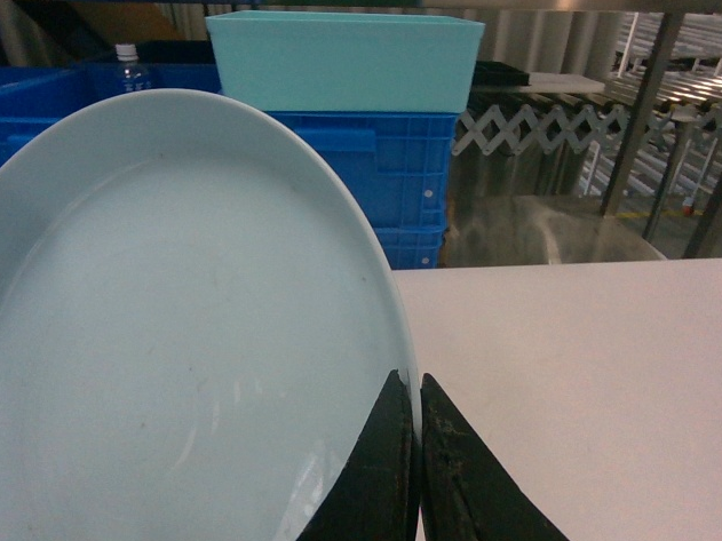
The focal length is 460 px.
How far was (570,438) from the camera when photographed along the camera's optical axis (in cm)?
41.0

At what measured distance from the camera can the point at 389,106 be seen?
1.877 feet

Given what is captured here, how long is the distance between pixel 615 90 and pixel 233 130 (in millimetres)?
2007

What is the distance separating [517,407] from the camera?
44.2cm

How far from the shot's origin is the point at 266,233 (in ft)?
0.421

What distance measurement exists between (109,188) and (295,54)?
44.6cm

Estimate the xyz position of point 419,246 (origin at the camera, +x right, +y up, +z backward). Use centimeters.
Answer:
(8.5, 3.5, -67.3)

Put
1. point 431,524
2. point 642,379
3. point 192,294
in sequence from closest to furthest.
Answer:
point 431,524
point 192,294
point 642,379

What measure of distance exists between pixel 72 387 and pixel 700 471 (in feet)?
1.538

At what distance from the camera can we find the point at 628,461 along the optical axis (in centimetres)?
39.0

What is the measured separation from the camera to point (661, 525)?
1.121 ft

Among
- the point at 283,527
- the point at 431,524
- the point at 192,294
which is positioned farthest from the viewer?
the point at 192,294

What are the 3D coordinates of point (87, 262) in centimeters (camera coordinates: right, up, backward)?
(-8.9, 0.3, -15.0)

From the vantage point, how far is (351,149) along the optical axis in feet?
1.927

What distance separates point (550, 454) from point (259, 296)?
36.6 cm

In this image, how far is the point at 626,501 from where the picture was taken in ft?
1.176

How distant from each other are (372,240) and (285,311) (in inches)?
1.57

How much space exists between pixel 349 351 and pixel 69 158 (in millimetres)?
106

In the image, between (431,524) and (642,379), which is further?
(642,379)

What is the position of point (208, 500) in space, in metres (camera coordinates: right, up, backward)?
(-0.040, -0.060, -0.118)

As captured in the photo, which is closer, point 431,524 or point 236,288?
point 431,524

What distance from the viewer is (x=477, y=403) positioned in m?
0.446

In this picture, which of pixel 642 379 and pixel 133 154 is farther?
pixel 642 379
